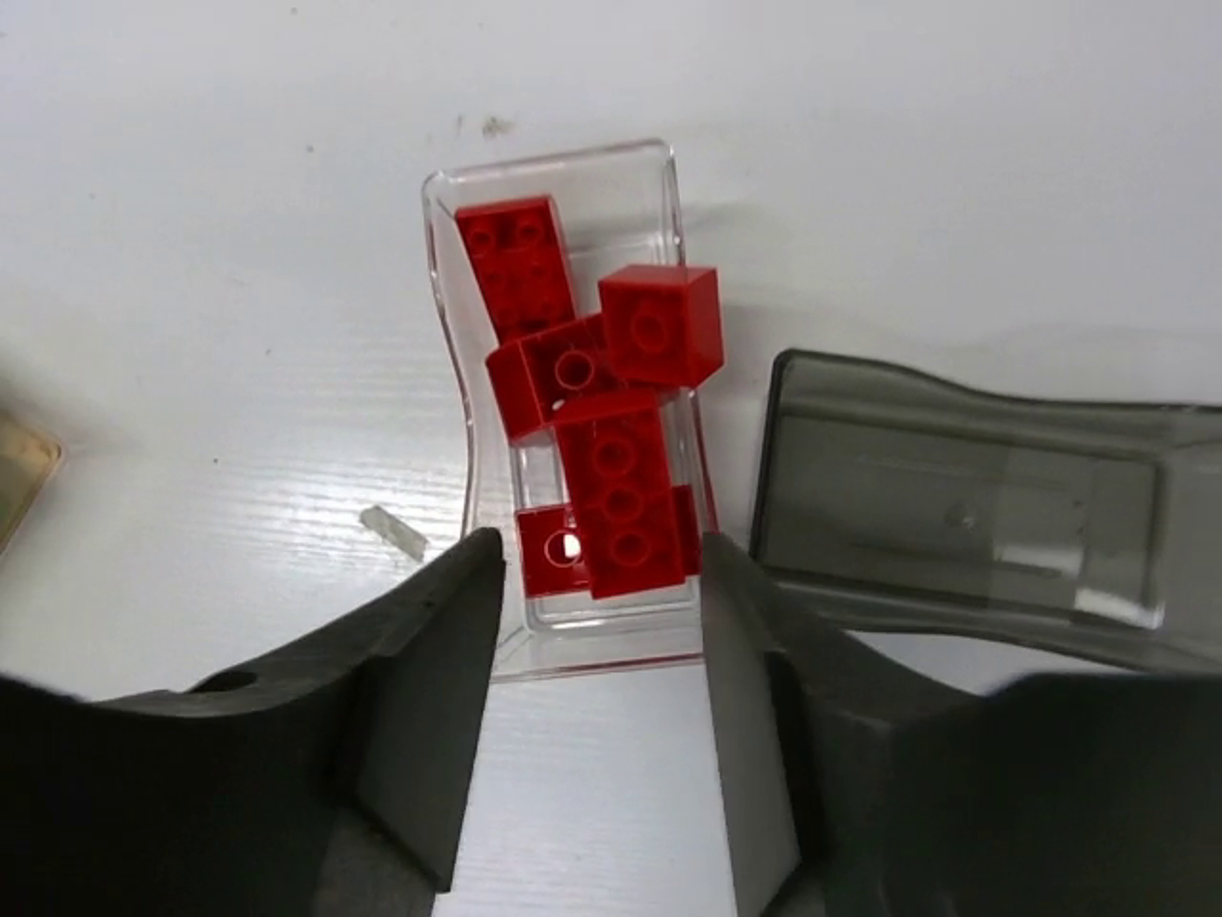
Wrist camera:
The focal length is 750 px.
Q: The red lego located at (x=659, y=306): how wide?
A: 35 millimeters
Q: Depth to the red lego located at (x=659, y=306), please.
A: 217 millimeters
